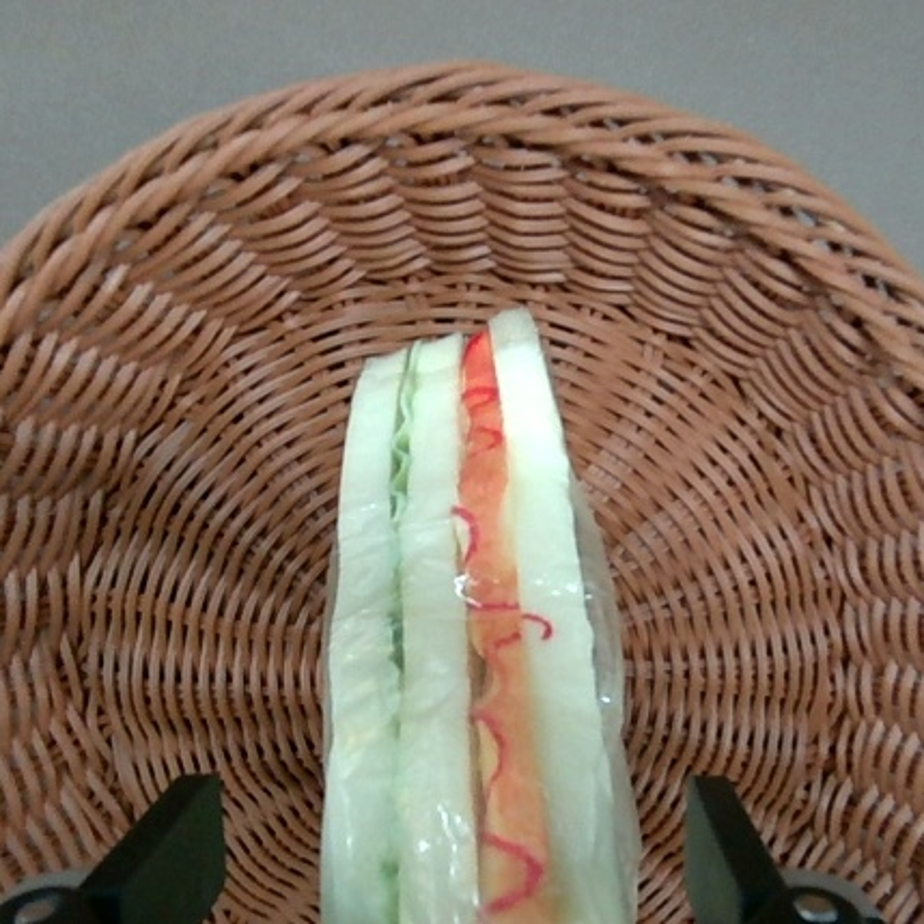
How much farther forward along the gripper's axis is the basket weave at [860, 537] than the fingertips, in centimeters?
6.8 centimeters
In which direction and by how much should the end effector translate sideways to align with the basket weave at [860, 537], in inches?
right 4.1 inches
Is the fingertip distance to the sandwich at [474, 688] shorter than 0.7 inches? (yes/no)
no
